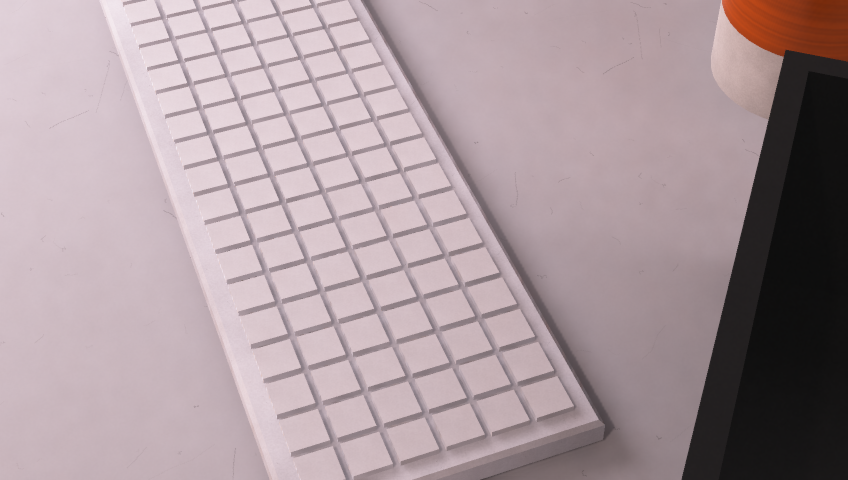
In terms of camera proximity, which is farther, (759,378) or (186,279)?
(186,279)

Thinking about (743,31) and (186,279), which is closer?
(186,279)

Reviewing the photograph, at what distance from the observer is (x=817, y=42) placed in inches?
25.48

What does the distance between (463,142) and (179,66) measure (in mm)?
147

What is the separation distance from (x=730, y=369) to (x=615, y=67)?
0.31m

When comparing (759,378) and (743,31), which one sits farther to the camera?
(743,31)

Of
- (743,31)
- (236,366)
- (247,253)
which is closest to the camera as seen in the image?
(236,366)

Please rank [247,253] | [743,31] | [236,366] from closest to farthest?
1. [236,366]
2. [247,253]
3. [743,31]

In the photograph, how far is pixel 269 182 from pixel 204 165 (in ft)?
0.11

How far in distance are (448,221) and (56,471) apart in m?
0.20

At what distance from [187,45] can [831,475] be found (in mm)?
375

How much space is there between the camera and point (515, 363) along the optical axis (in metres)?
0.56

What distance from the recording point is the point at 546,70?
71.6 cm

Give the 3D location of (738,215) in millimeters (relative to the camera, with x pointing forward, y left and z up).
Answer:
(643, -146, 11)

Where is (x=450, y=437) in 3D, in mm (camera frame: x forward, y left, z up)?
(539, -10, -77)

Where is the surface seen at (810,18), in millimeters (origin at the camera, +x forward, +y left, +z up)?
(639, -178, 102)

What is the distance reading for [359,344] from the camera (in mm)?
571

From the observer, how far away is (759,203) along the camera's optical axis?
480 mm

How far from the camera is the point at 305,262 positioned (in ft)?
1.99

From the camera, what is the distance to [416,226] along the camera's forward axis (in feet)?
2.02

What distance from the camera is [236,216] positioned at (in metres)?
0.63

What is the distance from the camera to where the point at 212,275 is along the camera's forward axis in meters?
0.60

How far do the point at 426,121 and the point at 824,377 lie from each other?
22.1 centimetres
